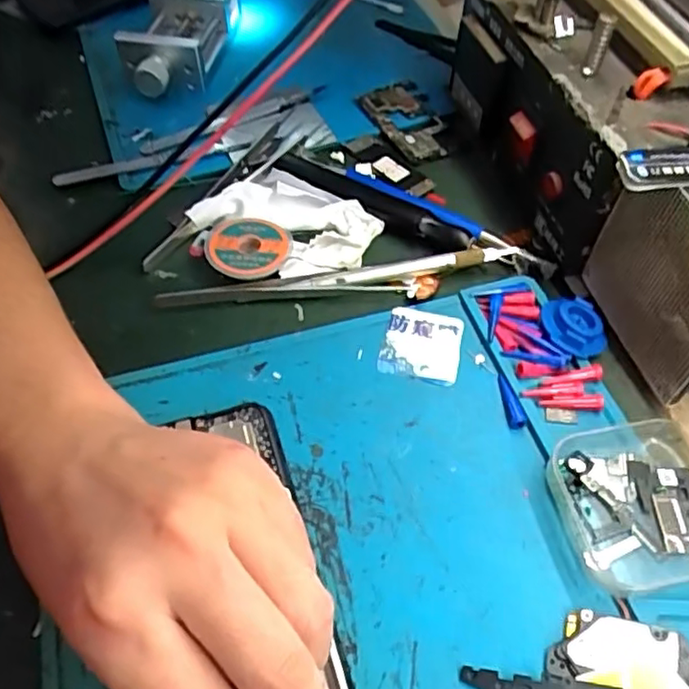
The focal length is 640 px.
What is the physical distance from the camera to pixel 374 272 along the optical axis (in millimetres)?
329

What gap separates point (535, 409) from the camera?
0.934 feet

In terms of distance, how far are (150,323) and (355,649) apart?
0.18 m

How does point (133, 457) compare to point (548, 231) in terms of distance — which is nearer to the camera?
point (133, 457)

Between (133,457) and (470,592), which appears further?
(470,592)

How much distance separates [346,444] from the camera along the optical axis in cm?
27.8

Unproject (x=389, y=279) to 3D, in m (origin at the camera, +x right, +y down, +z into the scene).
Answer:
(0.023, -0.034, 0.329)

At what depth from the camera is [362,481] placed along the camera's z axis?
26.7 cm

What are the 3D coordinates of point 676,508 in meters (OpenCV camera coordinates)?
(0.132, 0.065, 0.252)

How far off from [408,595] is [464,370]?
0.360ft

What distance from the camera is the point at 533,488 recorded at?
264 mm

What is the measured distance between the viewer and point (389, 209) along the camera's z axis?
1.149ft

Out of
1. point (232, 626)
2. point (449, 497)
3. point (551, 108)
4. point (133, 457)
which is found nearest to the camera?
point (232, 626)

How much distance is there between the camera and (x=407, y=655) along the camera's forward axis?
228 millimetres

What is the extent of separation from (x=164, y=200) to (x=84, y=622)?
0.26 metres

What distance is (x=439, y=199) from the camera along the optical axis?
0.37 metres

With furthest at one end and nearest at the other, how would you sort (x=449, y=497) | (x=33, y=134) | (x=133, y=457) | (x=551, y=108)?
(x=33, y=134) > (x=551, y=108) > (x=449, y=497) > (x=133, y=457)

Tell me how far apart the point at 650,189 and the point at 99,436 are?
223 mm

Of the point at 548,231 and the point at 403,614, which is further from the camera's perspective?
the point at 548,231

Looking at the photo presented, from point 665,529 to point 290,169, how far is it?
263mm

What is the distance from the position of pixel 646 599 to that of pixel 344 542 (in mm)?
114

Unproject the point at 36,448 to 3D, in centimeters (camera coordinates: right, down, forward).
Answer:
(-10.5, 3.5, 21.7)

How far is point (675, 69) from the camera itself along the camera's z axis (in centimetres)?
26.5
